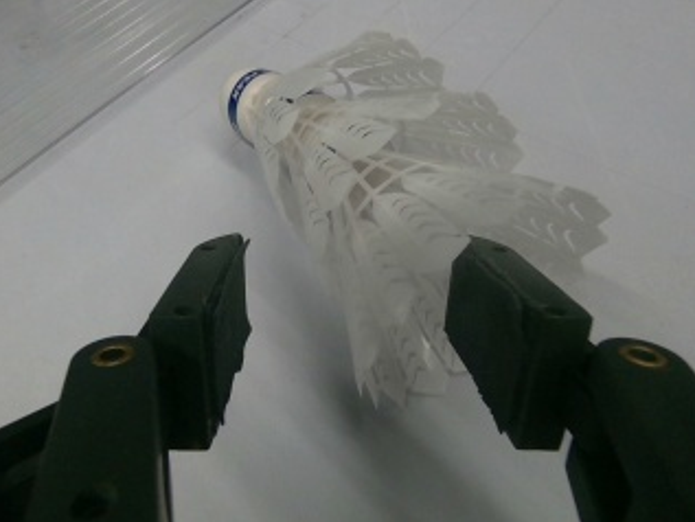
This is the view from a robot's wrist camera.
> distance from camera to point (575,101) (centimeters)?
~18 centimeters
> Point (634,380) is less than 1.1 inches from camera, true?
No
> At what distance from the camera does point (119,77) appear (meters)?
~0.21 meters
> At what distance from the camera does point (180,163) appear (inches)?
~7 inches
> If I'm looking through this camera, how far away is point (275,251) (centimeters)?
~15 centimeters
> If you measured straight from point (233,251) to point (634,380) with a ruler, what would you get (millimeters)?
~68 millimeters
